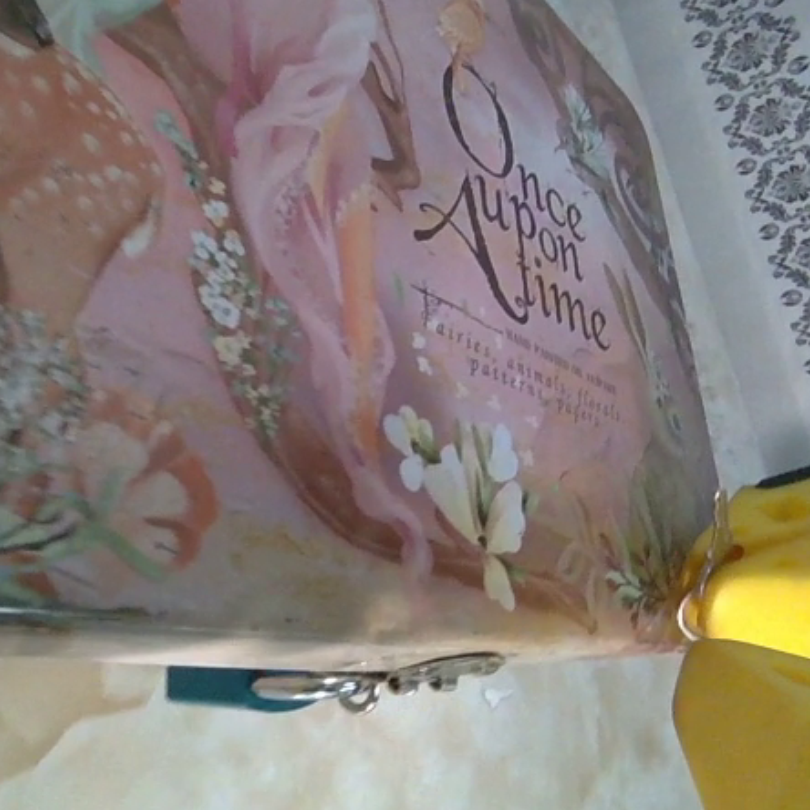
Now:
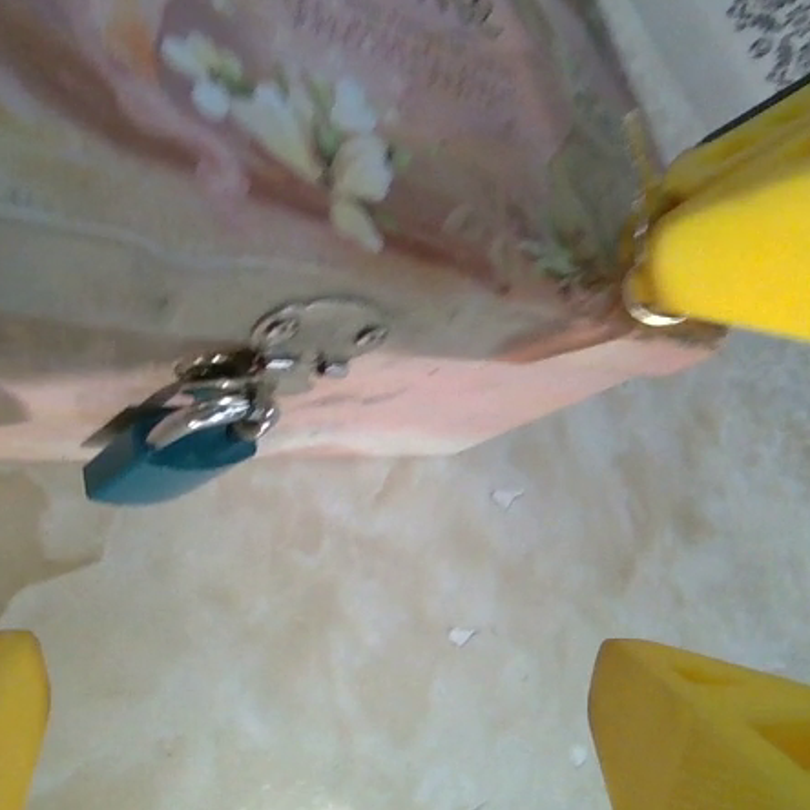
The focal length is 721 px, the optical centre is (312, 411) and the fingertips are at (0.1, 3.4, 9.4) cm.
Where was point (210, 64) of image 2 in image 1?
[413, 435]
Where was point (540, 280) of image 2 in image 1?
[618, 612]
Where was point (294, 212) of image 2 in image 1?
[460, 584]
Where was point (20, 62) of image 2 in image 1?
[297, 474]
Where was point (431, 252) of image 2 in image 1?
[547, 602]
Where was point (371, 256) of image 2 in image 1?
[507, 616]
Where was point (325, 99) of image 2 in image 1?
[485, 451]
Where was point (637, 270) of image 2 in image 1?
[696, 601]
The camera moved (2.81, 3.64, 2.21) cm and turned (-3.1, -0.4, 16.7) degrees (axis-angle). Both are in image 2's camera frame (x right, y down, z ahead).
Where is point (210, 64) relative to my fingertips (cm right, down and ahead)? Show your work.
Match in image 1: (413, 435)
Lens distortion: small
Without the rotation = (413, 435) rotated by (3.1, 0.4, -16.7) degrees = (415, 366)
Disparity in y = 366 - 64 = 302 px
Pixels from centre = 366 - 411 = -45 px
Depth = (focal length * move down - pixels from centre * move ahead) / disparity = (721 * 3.64 - (-45) * 2.21) / 302 = (2624.44 - (-99.45)) / 302 = 2723.89 / 302 = 9.0 cm
Right of the camera = (x - centre x) * depth / focal length = (210 - 312) * 9.0 / 721 = -1.3 cm
Down from the camera = (y - centre y) * depth / focal length = (64 - 411) * 9.0 / 721 = -4.3 cm
Offset = (right, down, depth) - fingertips = (-1.3, -4.3, 9.0) - (0.1, 3.4, 9.4) = (-1.4, -7.7, -0.4) cm
Between the fingers? no
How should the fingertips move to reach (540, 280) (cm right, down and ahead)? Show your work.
Match in image 1: (618, 612)
Lens distortion: small
Without the rotation = (618, 612) rotated by (3.1, 0.4, -16.7) degrees = (660, 476)
Disparity in y = 476 - 280 = 196 px
Pixels from centre = 476 - 411 = 65 px
Depth = (focal length * move down - pixels from centre * move ahead) / disparity = (721 * 3.64 - 65 * 2.21) / 196 = (2624.44 - 143.65) / 196 = 2480.79 / 196 = 12.7 cm
Right of the camera = (x - centre x) * depth / focal length = (540 - 312) * 12.7 / 721 = 4.0 cm
Down from the camera = (y - centre y) * depth / focal length = (280 - 411) * 12.7 / 721 = -2.3 cm
Offset = (right, down, depth) - fingertips = (4.0, -2.3, 12.7) - (0.1, 3.4, 9.4) = (3.9, -5.7, 3.3) cm
Between the fingers? no
